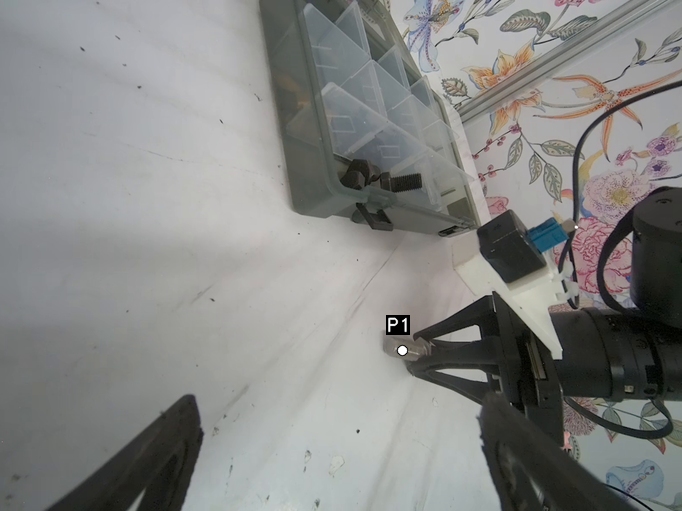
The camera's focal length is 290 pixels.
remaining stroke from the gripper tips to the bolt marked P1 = 0.12 m
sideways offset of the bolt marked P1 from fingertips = 0.05 m to the right
